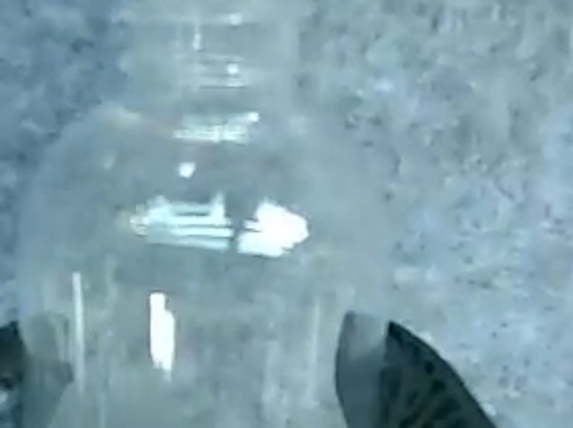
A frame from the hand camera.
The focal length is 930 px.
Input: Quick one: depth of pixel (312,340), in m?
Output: around 0.132 m
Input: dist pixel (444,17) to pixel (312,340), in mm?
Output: around 50 mm
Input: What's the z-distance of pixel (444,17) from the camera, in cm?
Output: around 13.3 cm
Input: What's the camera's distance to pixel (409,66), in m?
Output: around 0.134 m
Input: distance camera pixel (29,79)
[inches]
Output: around 5.0 in
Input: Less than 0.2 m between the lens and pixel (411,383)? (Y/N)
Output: Y
